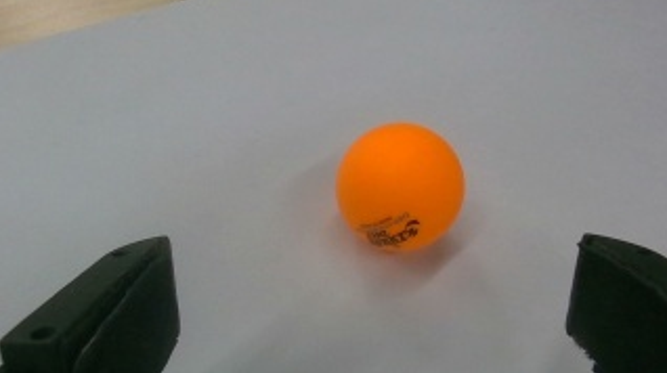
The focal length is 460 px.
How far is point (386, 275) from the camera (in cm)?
14.8
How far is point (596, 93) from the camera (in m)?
0.217
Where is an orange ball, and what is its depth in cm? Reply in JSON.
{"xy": [399, 174], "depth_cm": 12.7}
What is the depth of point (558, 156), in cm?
18.8
